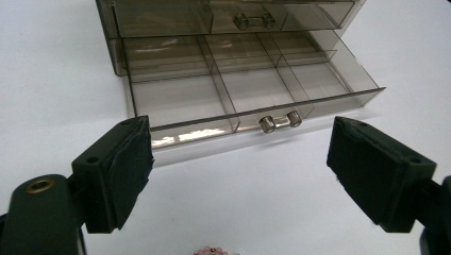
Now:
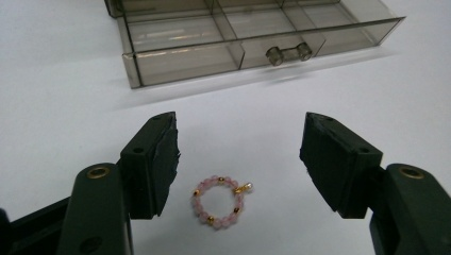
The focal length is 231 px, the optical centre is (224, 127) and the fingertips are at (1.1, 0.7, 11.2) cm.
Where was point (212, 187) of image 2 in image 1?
out of view
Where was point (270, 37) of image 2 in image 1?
[264, 111]
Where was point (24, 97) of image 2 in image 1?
[32, 161]
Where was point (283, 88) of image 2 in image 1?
[274, 153]
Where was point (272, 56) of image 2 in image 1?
[265, 125]
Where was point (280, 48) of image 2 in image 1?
[272, 117]
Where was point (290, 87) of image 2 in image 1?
[281, 152]
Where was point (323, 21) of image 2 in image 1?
[314, 81]
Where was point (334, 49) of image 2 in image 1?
[322, 111]
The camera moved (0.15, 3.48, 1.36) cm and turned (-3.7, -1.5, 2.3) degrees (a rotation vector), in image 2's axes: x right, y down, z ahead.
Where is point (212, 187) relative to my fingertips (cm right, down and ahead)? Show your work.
Match in image 1: out of view, so can't triangulate
Estimated depth: about 12.0 cm
Right of the camera = (x - centre x) * depth / focal length = (212 - 224) * 12.0 / 231 = -0.6 cm
Down from the camera = (y - centre y) * depth / focal length = (187 - 127) * 12.0 / 231 = 3.1 cm
From the fingertips = (right, down, depth) - fingertips = (-0.6, 3.1, 12.0) - (1.1, 0.7, 11.2) = (-1.7, 2.4, 0.8) cm
Between the fingers? no
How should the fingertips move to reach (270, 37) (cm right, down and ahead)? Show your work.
Match in image 1: (264, 111)
Lens distortion: small
Without the rotation = (264, 111) rotated by (3.7, 1.5, -2.3) degrees = (270, 94)
Disparity in y = 94 - 37 = 57 px
Pixels from centre = 94 - 127 = -33 px
Depth = (focal length * move down - pixels from centre * move ahead) / disparity = (231 * 3.48 - (-33) * 1.36) / 57 = (803.88 - (-44.88)) / 57 = 848.76 / 57 = 14.9 cm
Right of the camera = (x - centre x) * depth / focal length = (270 - 224) * 14.9 / 231 = 3.0 cm
Down from the camera = (y - centre y) * depth / focal length = (37 - 127) * 14.9 / 231 = -5.8 cm
From the fingertips = (right, down, depth) - fingertips = (3.0, -5.8, 14.9) - (1.1, 0.7, 11.2) = (1.9, -6.5, 3.7) cm
Between the fingers? no
